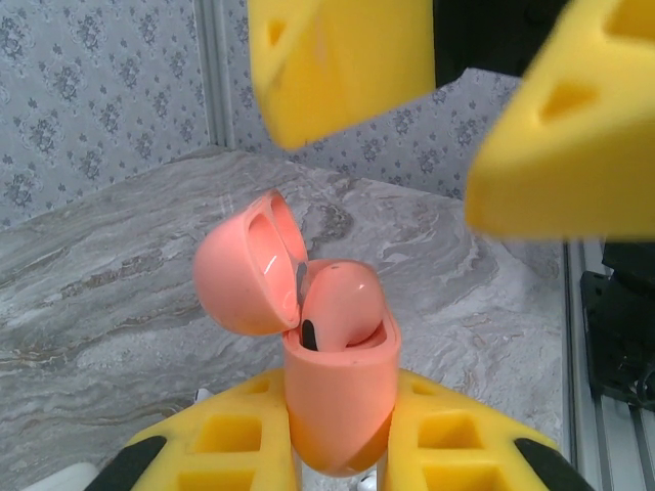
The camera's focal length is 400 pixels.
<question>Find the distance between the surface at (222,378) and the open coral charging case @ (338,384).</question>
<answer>32cm</answer>
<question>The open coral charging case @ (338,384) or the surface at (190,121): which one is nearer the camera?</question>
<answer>the open coral charging case @ (338,384)</answer>
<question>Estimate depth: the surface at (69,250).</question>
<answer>51cm</answer>
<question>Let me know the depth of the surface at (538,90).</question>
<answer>5cm</answer>
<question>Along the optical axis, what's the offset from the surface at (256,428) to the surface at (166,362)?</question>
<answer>30cm</answer>
